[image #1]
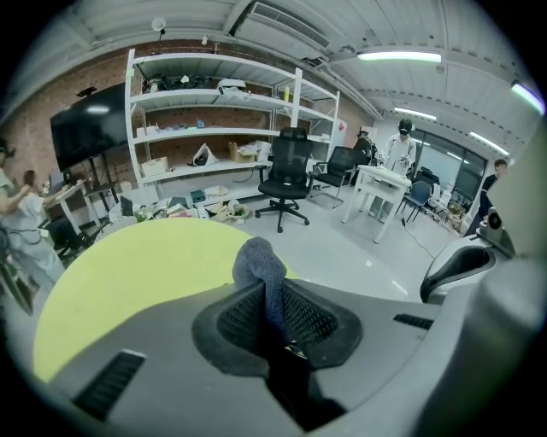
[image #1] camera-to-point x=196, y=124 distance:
1.52m
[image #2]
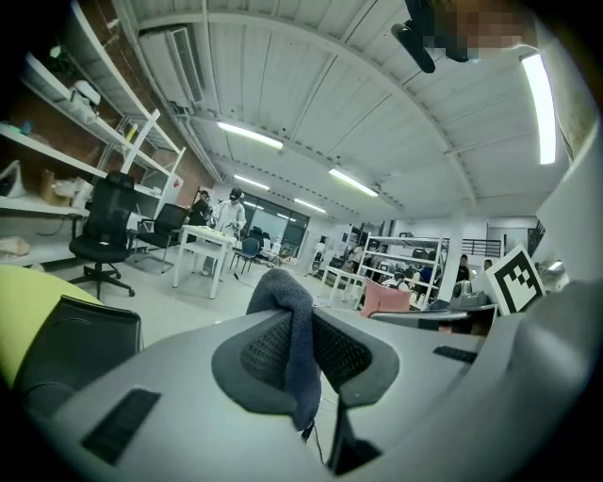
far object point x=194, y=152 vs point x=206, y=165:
point x=206, y=165
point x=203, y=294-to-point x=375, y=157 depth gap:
0.66m
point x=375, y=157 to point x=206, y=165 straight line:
4.82m
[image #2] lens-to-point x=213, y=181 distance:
4.86m
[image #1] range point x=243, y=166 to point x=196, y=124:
1.05m
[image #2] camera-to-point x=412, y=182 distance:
2.49m
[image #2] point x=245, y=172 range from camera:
4.27m
